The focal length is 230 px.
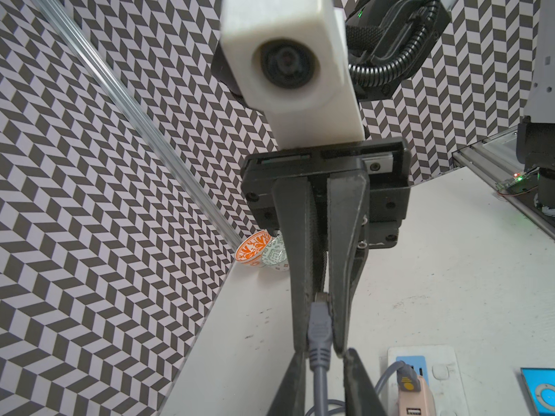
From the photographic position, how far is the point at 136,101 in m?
0.693

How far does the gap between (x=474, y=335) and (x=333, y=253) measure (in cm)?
28.6

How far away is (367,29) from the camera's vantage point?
15.8cm

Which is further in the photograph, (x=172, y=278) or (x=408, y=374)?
(x=172, y=278)

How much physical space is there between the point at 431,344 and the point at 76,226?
0.607 meters

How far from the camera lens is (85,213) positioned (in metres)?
0.503

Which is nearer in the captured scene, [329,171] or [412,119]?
[329,171]

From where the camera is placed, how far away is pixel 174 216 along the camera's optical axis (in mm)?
666

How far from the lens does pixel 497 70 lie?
1.539ft

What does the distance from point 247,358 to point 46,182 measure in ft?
1.483

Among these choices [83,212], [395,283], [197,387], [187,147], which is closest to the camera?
[395,283]

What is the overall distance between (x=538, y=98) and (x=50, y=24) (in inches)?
35.05

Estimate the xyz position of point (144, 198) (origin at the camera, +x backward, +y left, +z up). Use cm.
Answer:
(-61.4, 30.6, 1.6)

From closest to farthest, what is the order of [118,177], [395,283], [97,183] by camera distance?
[395,283] < [97,183] < [118,177]

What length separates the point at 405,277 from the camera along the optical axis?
35.9 centimetres

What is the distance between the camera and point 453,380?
0.669ft

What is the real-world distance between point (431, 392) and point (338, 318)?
19.2cm

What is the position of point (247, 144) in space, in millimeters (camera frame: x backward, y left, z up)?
(-693, 75, 167)

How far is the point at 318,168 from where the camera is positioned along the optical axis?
12.4 centimetres

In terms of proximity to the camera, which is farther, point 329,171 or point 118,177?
point 118,177

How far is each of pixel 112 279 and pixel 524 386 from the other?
634 mm

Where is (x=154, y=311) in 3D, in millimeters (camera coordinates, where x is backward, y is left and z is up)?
(-527, 253, -208)

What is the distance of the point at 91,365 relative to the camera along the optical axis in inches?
16.38
